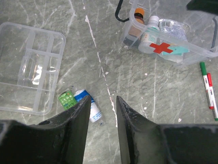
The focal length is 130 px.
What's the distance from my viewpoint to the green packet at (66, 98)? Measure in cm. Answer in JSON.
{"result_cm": 32}
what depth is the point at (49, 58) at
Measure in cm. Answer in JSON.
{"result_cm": 34}
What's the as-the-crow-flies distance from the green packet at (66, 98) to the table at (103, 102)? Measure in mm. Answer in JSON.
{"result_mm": 93}
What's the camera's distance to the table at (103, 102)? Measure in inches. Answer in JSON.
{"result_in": 14}
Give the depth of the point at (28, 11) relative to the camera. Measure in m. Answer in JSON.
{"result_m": 0.36}
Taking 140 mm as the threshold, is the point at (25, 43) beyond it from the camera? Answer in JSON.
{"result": true}
